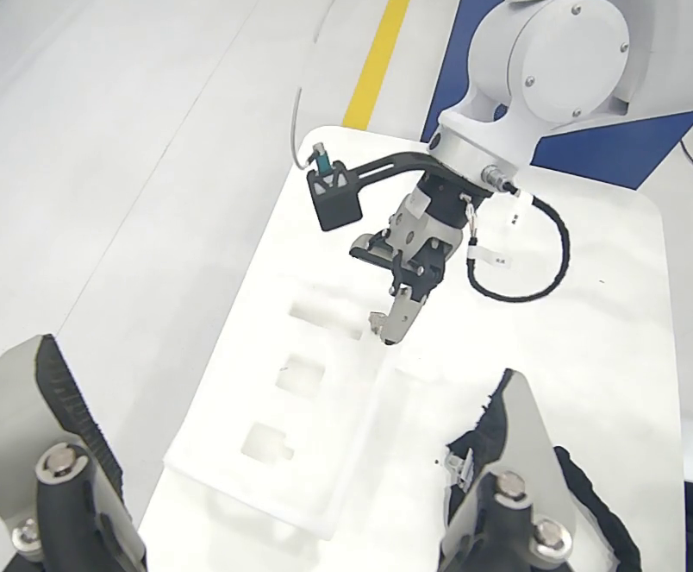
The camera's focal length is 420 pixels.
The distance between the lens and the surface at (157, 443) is 98.5cm.
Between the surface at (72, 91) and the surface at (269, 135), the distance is 91.9cm.
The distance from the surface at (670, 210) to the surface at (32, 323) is 223.8cm.
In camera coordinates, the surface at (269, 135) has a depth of 164.9cm.
